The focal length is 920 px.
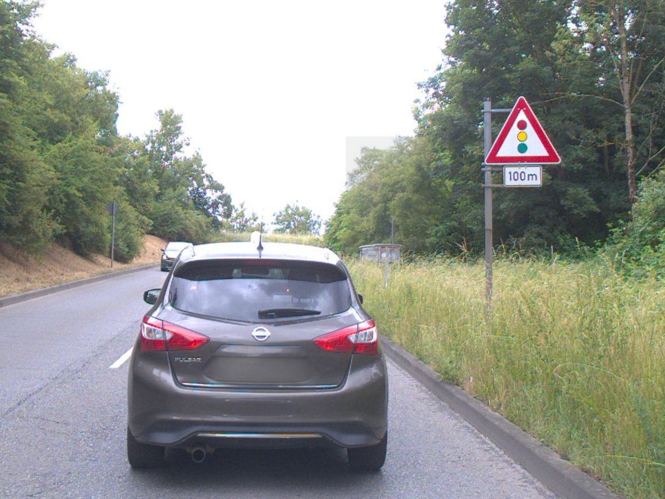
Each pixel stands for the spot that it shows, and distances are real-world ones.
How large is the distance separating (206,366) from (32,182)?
22778 millimetres

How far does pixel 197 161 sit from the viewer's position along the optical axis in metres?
77.5

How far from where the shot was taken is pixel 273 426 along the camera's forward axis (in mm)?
5704

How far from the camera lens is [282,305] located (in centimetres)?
592

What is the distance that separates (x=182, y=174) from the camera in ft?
256

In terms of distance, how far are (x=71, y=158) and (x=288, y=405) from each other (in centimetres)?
3019

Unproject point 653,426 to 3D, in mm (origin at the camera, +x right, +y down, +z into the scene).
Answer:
(1749, 920, 5139)

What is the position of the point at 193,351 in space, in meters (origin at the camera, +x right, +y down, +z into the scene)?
(-0.87, 0.62, 5.77)

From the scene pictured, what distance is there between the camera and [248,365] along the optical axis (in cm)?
571

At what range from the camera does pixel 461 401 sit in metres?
8.90

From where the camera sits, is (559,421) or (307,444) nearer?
(307,444)

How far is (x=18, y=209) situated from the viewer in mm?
29860

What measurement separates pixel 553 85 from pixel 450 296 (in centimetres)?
2032

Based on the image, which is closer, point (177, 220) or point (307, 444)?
point (307, 444)

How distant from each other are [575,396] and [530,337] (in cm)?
156

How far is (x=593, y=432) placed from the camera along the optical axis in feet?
20.0

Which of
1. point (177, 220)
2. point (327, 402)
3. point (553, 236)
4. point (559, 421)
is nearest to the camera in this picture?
point (327, 402)

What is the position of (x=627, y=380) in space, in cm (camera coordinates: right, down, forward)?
(182, 77, 582)

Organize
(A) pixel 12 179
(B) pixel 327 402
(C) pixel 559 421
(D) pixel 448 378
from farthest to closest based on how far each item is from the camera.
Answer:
1. (A) pixel 12 179
2. (D) pixel 448 378
3. (C) pixel 559 421
4. (B) pixel 327 402

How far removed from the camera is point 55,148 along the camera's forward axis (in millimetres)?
32671

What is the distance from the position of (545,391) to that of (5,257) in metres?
25.2

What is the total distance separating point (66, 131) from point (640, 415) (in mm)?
34327

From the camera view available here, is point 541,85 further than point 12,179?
Yes
